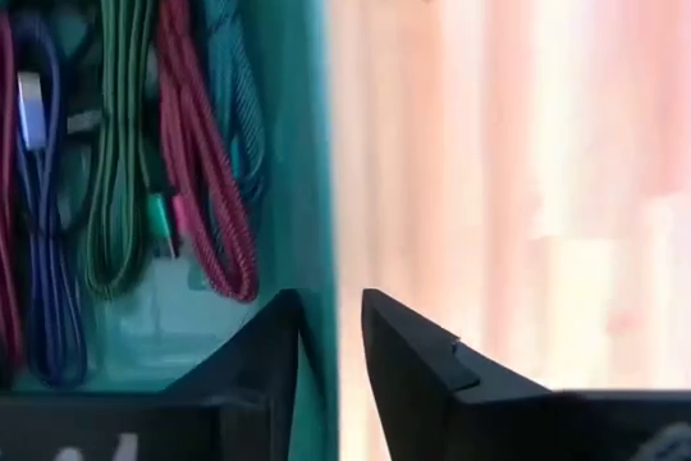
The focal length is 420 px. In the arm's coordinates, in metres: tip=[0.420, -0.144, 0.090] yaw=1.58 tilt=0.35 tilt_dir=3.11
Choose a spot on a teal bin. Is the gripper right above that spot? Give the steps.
Teal bin: pixel (160, 328)
Going straight down, the gripper lands at: (315, 269)
Error right in the picture ≈ -0.067 m
Error up in the picture ≈ -0.023 m
Picture right, in the arm's axes = (cos(yaw), sin(yaw)) = (cos(1.58), sin(1.58)) = (-0.009, 1.000)
Picture up, in the arm's axes = (-sin(yaw), cos(yaw)) = (-1.000, -0.009)
Move = error right · picture right + error up · picture up = -0.067 · (-0.009, 1.000) + (-0.023) · (-1.000, -0.009) = (0.024, -0.067) m
New position = tip + move = (0.420, -0.144) + (0.024, -0.067) = (0.444, -0.211) m
Length of the move = √(0.024² + (-0.067)²) = 0.071 m
Lined up (within 0.02 m)? 0.071 ≥ 0.02, so no
